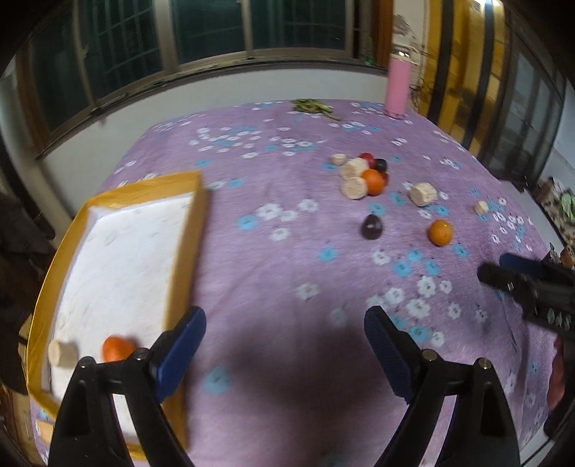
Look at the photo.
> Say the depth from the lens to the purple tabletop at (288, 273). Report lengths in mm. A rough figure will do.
Approx. 205 millimeters.
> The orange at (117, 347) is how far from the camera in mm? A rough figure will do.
Approx. 131 millimeters.
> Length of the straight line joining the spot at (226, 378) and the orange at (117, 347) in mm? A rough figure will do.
Approx. 98 millimeters.
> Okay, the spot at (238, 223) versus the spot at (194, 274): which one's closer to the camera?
The spot at (194, 274).
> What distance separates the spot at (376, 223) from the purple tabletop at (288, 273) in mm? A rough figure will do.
Approx. 106 millimeters.
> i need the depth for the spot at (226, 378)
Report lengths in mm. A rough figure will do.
Approx. 146 millimeters.
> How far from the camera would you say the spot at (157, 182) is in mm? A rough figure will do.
Approx. 261 millimeters.
